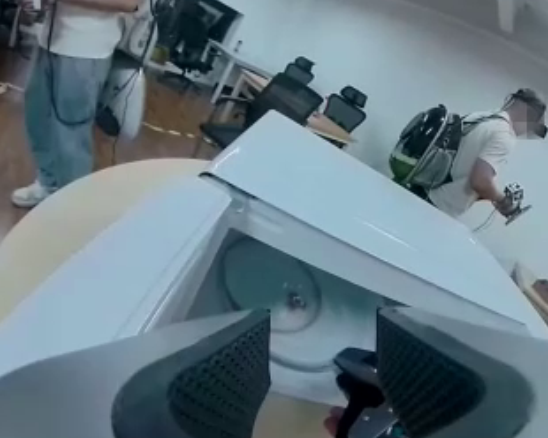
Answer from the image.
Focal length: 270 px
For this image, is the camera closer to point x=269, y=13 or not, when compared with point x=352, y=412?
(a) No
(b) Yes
a

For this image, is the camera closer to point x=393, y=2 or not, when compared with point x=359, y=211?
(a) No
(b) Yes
a

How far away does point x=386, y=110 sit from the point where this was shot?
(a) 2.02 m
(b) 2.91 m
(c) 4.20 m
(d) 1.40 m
b

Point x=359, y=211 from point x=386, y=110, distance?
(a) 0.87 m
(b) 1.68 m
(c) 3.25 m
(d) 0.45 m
c

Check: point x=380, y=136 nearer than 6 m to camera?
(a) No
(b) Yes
b

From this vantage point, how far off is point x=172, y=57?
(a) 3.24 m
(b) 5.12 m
a

